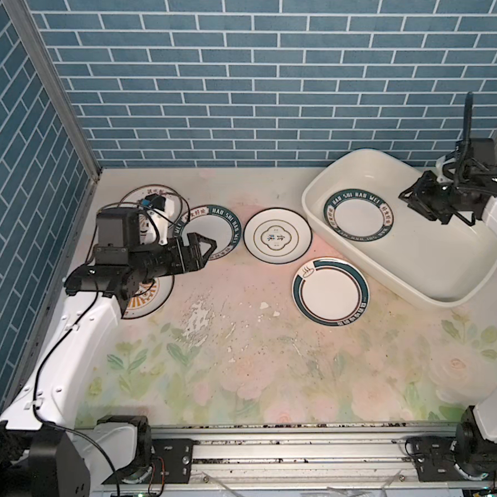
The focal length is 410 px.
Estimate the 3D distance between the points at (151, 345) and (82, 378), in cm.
43.6
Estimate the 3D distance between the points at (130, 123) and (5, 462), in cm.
88.8
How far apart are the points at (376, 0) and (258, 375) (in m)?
0.84
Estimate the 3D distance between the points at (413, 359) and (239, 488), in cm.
42.6
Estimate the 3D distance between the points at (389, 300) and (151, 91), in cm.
79.5
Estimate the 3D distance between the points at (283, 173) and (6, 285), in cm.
74.3
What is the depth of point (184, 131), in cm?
116.7
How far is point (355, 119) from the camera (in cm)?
113.8
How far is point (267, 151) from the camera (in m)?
1.22
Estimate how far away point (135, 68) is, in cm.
101.1
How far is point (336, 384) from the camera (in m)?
0.85
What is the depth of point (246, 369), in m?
0.86
